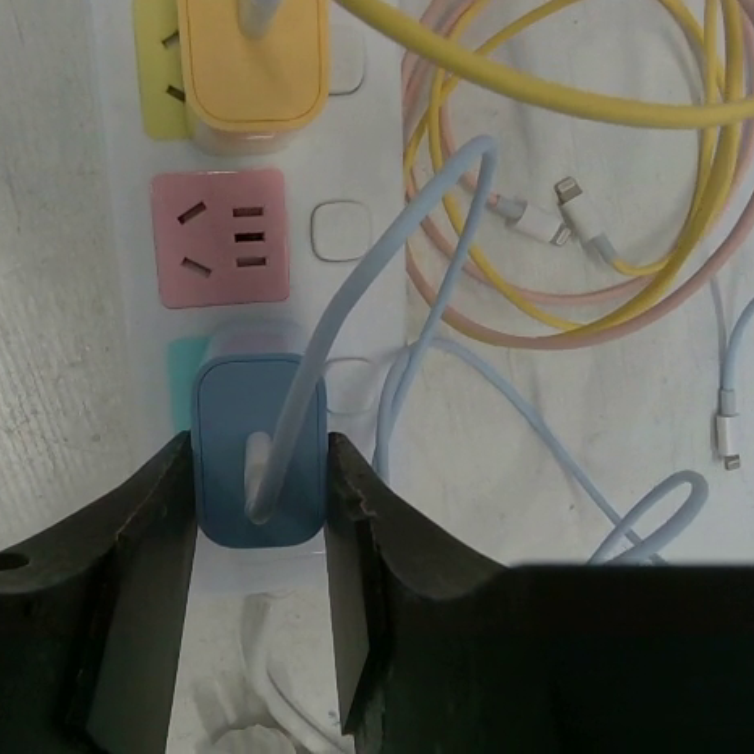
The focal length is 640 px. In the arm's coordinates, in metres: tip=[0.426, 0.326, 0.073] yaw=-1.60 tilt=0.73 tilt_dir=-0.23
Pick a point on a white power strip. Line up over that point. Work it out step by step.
White power strip: pixel (345, 159)
Going straight down, the gripper lands at: (263, 445)
Offset right in the image ~ 0.025 m
Offset up in the image ~ 0.069 m
Image right, in the arm's axes = (cos(yaw), sin(yaw)) = (cos(-1.60), sin(-1.60)) = (-0.029, -1.000)
Image up, in the arm's axes = (-sin(yaw), cos(yaw)) = (1.000, -0.029)
Move = offset right * image right + offset up * image up = 0.025 * (-0.029, -1.000) + 0.069 * (1.000, -0.029) = (0.068, -0.027) m
Target = tip + move = (0.426, 0.326) + (0.068, -0.027) = (0.494, 0.299) m
Length of the move = sqrt(0.068**2 + (-0.027)**2) = 0.073 m
Already lined up (within 0.02 m)? 0.073 >= 0.02, so no
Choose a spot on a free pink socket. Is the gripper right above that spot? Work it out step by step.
Free pink socket: pixel (219, 220)
Going straight down, the gripper lands at: (263, 445)
Offset right in the image ~ -0.009 m
Offset up in the image ~ 0.053 m
Image right, in the arm's axes = (cos(yaw), sin(yaw)) = (cos(-1.60), sin(-1.60)) = (-0.029, -1.000)
Image up, in the arm's axes = (-sin(yaw), cos(yaw)) = (1.000, -0.029)
Move = offset right * image right + offset up * image up = -0.009 * (-0.029, -1.000) + 0.053 * (1.000, -0.029) = (0.053, 0.007) m
Target = tip + move = (0.426, 0.326) + (0.053, 0.007) = (0.479, 0.333) m
Length of the move = sqrt(0.053**2 + 0.007**2) = 0.053 m
Lined up (within 0.02 m)? 0.053 >= 0.02, so no
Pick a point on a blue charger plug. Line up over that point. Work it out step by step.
Blue charger plug: pixel (251, 361)
Going straight down, the gripper lands at: (263, 445)
Offset right in the image ~ -0.005 m
Offset up in the image ~ 0.023 m
Image right, in the arm's axes = (cos(yaw), sin(yaw)) = (cos(-1.60), sin(-1.60)) = (-0.029, -1.000)
Image up, in the arm's axes = (-sin(yaw), cos(yaw)) = (1.000, -0.029)
Move = offset right * image right + offset up * image up = -0.005 * (-0.029, -1.000) + 0.023 * (1.000, -0.029) = (0.023, 0.004) m
Target = tip + move = (0.426, 0.326) + (0.023, 0.004) = (0.449, 0.330) m
Length of the move = sqrt(0.023**2 + 0.004**2) = 0.023 m
Already lined up (within 0.02 m)? 0.023 >= 0.02, so no
